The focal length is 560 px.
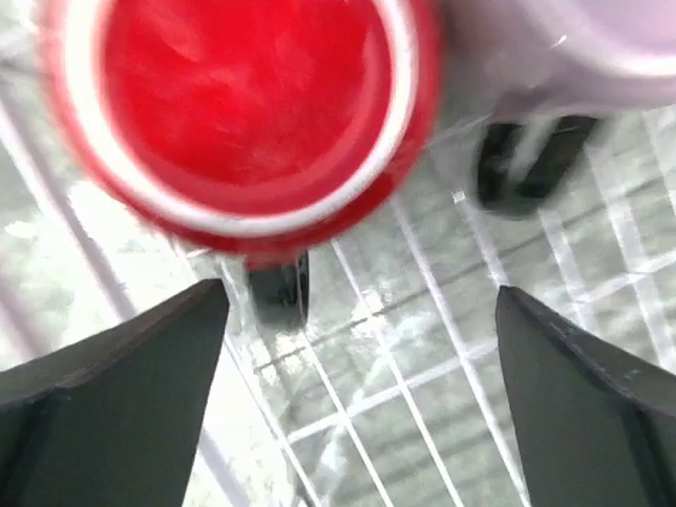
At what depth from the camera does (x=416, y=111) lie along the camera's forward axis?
130mm

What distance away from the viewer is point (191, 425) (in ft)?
0.419

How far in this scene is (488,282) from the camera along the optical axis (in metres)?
0.276

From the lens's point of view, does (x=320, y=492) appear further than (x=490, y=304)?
Yes

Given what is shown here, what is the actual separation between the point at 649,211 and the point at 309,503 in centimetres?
23.3

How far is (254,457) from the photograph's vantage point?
295 mm

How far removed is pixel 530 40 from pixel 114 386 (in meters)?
0.114

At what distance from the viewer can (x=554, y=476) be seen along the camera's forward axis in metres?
0.098

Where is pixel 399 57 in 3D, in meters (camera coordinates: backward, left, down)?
(-0.125, -0.014, -0.045)

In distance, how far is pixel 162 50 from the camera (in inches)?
4.97

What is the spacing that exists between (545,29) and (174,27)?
0.279 ft

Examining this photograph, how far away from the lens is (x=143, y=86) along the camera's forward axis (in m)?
0.128

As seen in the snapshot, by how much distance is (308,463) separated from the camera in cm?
29.6

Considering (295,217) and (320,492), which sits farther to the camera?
(320,492)

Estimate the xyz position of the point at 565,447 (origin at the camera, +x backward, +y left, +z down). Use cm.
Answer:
(-9.2, -3.8, 3.3)

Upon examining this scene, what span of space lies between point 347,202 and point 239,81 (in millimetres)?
37

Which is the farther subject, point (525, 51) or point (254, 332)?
point (254, 332)

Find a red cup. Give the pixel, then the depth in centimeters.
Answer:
[249, 63], 12.7 centimeters
